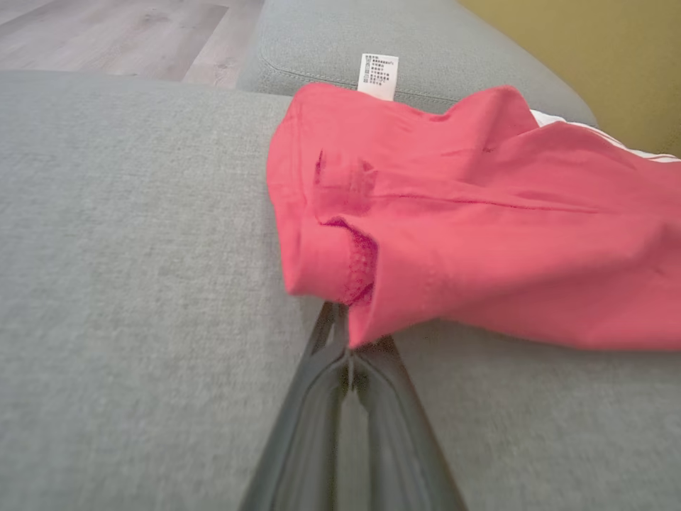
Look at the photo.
Which one is more distant from the lens: point 28,52 or point 579,168?
Point 28,52

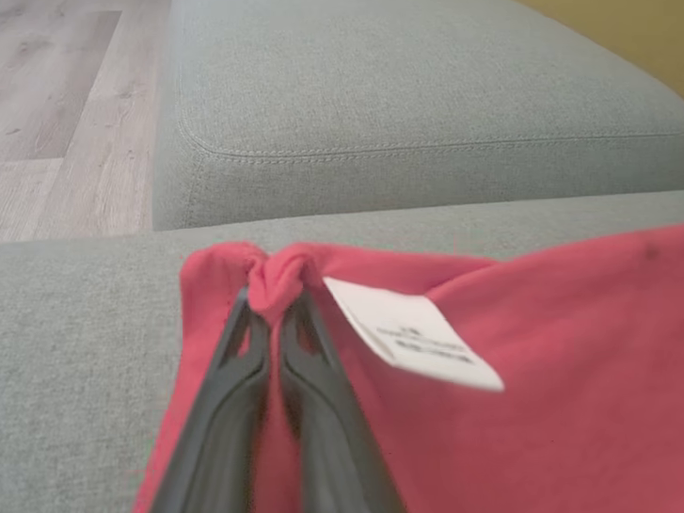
Which one is more distant from the lens: point 275,129 or point 23,385?
Point 275,129

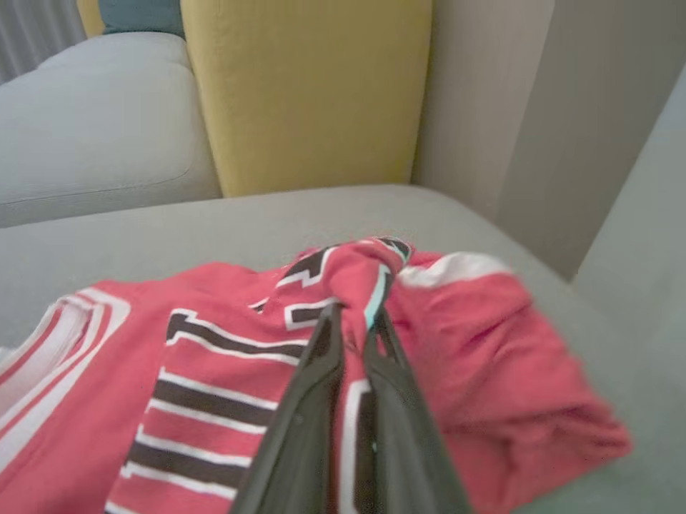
Which one is more distant from the lens: point 304,159 or point 589,128?
Point 304,159

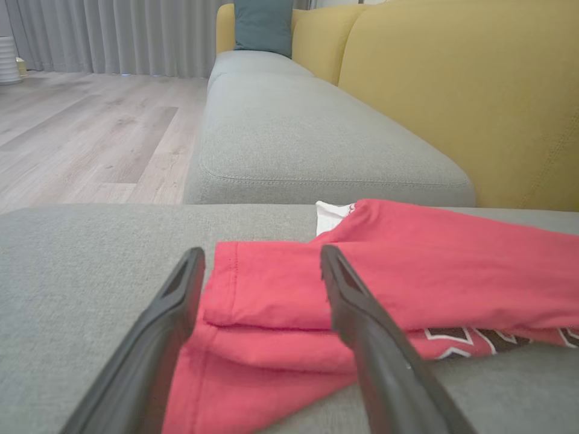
Which one is more distant from the lens: point 553,31 or point 497,30?
Point 497,30

